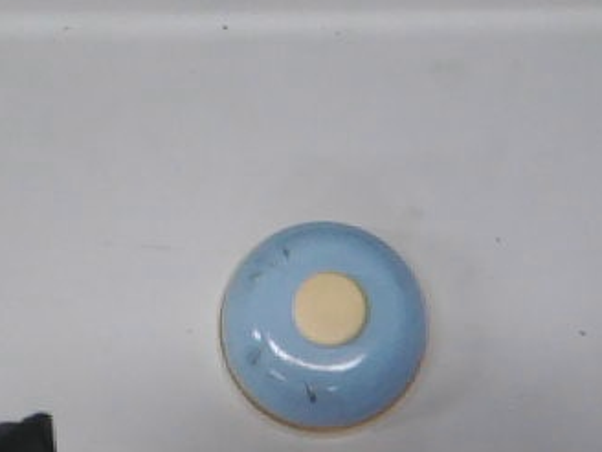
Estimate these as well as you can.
Find the depth of the spot at (186,100). [centimeters] Just the number.
=> 29.8
Estimate the camera's range to the spot at (26,186). [centimeters] Just the number.
=> 28.8
I need the actual distance from the spot at (54,243) to the spot at (307,124), not the on-screen one. [centimeters] Just the number.
=> 8.8
Camera distance of the spot at (338,140) (centimeters)? Just the number.
=> 29.6
Can you tell how far the spot at (307,195) is from the camera (centimeters)? Just the number.
=> 29.1
